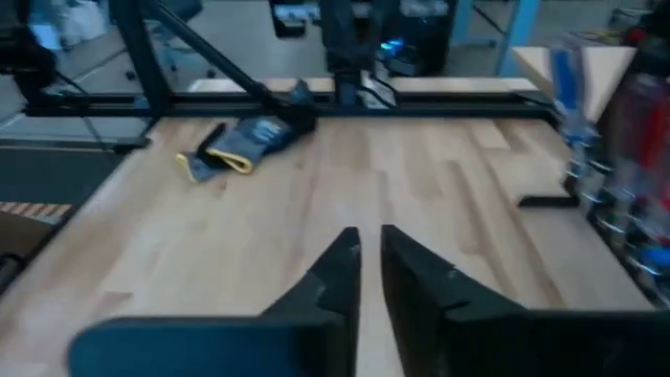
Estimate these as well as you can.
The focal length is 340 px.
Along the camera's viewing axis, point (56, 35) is 3.128 m out.
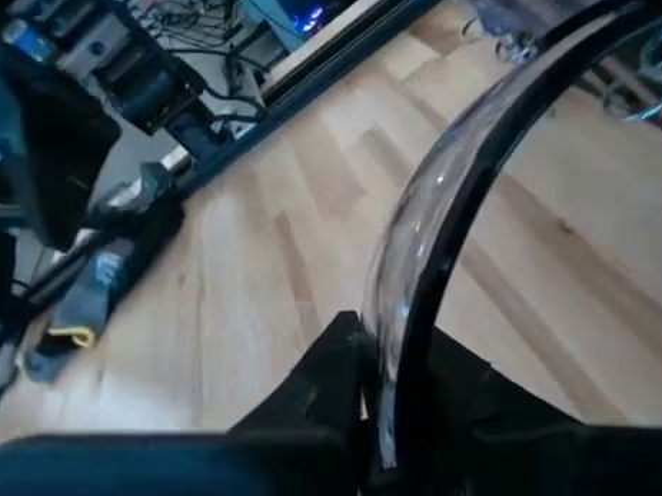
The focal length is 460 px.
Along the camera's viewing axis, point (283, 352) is 0.328 m out.
